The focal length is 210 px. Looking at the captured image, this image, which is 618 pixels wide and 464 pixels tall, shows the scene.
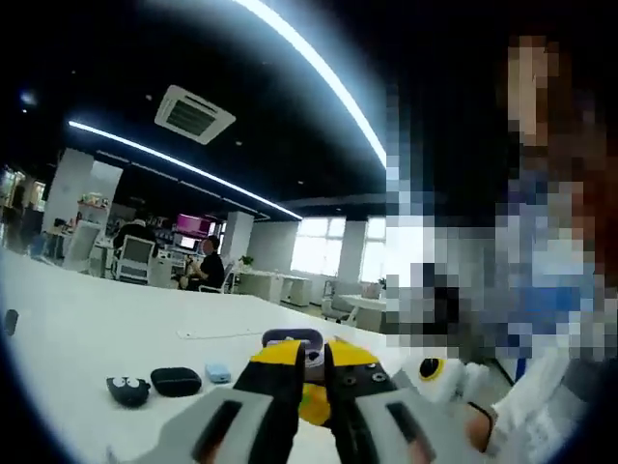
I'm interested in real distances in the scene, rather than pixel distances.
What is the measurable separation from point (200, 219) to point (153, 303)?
2804 mm

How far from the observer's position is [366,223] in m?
5.018

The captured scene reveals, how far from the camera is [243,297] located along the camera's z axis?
94.5 cm

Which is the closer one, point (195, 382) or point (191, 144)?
point (195, 382)

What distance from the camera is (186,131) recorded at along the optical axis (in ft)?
6.616

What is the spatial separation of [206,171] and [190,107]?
206.4cm

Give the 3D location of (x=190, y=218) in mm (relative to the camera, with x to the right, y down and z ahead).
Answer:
(-1912, -422, 2755)

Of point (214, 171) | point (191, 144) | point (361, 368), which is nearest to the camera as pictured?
point (361, 368)

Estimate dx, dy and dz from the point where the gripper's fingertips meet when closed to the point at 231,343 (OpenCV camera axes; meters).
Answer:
(-0.168, 0.152, 0.241)

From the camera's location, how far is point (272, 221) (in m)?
6.329

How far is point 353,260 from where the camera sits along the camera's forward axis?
16.143 ft

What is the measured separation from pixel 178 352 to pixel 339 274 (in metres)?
4.830

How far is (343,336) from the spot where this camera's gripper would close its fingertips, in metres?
0.481

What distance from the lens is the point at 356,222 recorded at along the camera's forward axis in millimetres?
5118

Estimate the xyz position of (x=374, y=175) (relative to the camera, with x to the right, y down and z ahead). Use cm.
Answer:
(104.9, -121.1, 325.0)

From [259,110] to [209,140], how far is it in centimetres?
86.5

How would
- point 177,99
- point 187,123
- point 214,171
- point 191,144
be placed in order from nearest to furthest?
point 177,99 < point 187,123 < point 191,144 < point 214,171

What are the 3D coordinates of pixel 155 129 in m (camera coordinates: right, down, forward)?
(-2.391, -1.777, 2.008)

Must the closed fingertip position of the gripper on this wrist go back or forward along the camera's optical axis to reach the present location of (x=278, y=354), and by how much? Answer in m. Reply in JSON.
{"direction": "back", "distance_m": 0.032}

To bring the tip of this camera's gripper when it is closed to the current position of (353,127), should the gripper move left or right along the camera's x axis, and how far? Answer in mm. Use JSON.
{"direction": "right", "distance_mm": 507}

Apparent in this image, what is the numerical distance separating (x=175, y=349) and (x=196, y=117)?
254.8 centimetres

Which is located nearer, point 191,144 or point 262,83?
point 262,83

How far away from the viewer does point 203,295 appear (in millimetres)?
763

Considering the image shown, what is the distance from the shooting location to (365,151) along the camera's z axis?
8.619 ft

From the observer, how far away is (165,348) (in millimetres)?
247

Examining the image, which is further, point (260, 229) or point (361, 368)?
point (260, 229)

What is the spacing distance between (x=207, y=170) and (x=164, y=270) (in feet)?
7.273
